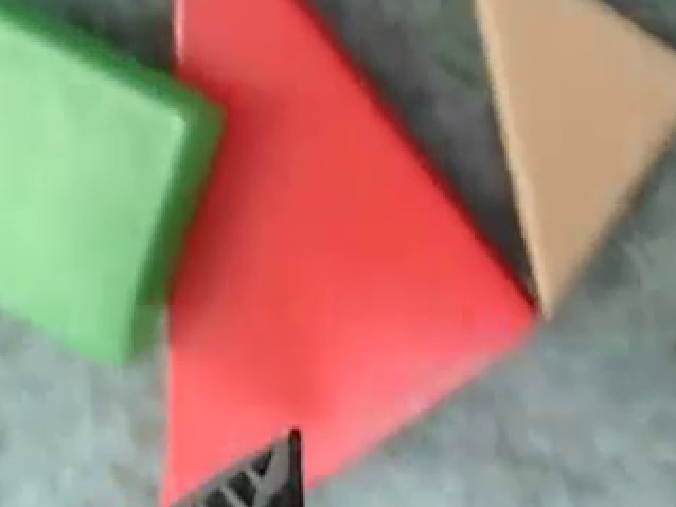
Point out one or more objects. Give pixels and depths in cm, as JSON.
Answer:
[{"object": "flat red wooden triangle", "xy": [304, 300], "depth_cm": 14.9}, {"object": "green wooden square", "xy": [49, 172], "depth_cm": 14.0}, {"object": "tan wooden triangle", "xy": [577, 85], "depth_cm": 12.8}]

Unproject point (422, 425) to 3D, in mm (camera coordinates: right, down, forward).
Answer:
(13, 26, 143)

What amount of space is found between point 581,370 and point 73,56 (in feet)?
0.27

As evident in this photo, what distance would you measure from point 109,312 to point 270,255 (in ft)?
0.08

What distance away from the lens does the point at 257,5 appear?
13.7 cm

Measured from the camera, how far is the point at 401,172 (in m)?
0.14

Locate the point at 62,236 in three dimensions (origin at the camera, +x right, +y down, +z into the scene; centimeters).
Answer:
(-4.0, -0.2, 14.3)

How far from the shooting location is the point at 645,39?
0.12m

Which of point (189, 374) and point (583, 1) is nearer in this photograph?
point (583, 1)

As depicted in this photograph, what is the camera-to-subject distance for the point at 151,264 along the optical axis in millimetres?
143

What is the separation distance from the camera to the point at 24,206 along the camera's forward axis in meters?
0.14

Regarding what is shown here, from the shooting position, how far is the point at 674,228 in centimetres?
13.2

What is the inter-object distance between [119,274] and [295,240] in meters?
0.03

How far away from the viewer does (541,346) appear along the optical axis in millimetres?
138

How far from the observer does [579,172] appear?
13.1 centimetres
